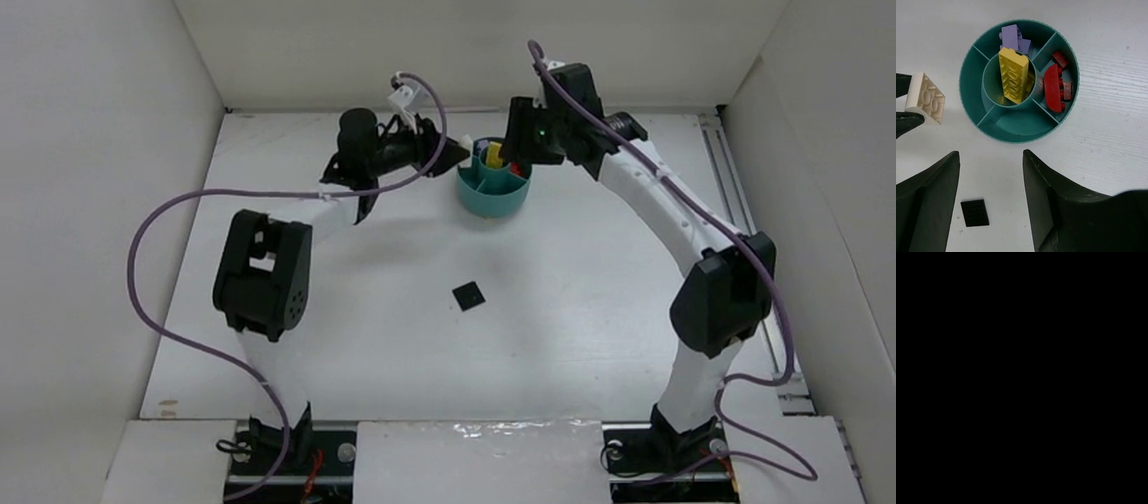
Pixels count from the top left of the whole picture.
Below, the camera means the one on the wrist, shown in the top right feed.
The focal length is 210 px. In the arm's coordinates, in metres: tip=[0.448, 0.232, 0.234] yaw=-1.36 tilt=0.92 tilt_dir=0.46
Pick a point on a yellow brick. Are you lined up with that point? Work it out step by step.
Yellow brick: pixel (1013, 73)
Spot straight below the gripper: (1022, 143)
Error right in the image: about -0.004 m
Error up in the image: about 0.080 m
Image right, in the arm's axes = (cos(yaw), sin(yaw)) = (cos(-1.36), sin(-1.36)) = (0.209, -0.978)
Image up, in the arm's axes = (-sin(yaw), cos(yaw)) = (0.978, 0.209)
Move = error right * image right + error up * image up = -0.004 * (0.209, -0.978) + 0.080 * (0.978, 0.209) = (0.077, 0.021) m
Goal = tip + move = (0.448, 0.232) + (0.077, 0.021) = (0.525, 0.253) m
Length of the move = sqrt(0.077^2 + 0.021^2) = 0.080 m
Lined up (within 0.02 m)? 0.080 >= 0.02, so no
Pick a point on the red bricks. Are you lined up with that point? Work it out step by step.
Red bricks: pixel (1054, 86)
Spot straight below the gripper: (1022, 143)
Error right in the image: about 0.038 m
Error up in the image: about 0.072 m
Image right, in the arm's axes = (cos(yaw), sin(yaw)) = (cos(-1.36), sin(-1.36)) = (0.209, -0.978)
Image up, in the arm's axes = (-sin(yaw), cos(yaw)) = (0.978, 0.209)
Move = error right * image right + error up * image up = 0.038 * (0.209, -0.978) + 0.072 * (0.978, 0.209) = (0.078, -0.022) m
Goal = tip + move = (0.448, 0.232) + (0.078, -0.022) = (0.526, 0.210) m
Length of the move = sqrt(0.078^2 + (-0.022)^2) = 0.081 m
Lined up (within 0.02 m)? 0.081 >= 0.02, so no
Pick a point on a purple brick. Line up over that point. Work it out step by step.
Purple brick: pixel (1011, 38)
Spot straight below the gripper: (1022, 143)
Error right in the image: about -0.009 m
Error up in the image: about 0.128 m
Image right, in the arm's axes = (cos(yaw), sin(yaw)) = (cos(-1.36), sin(-1.36)) = (0.209, -0.978)
Image up, in the arm's axes = (-sin(yaw), cos(yaw)) = (0.978, 0.209)
Move = error right * image right + error up * image up = -0.009 * (0.209, -0.978) + 0.128 * (0.978, 0.209) = (0.123, 0.036) m
Goal = tip + move = (0.448, 0.232) + (0.123, 0.036) = (0.571, 0.268) m
Length of the move = sqrt(0.123^2 + 0.036^2) = 0.128 m
Lined up before the move (within 0.02 m)? 0.128 >= 0.02, so no
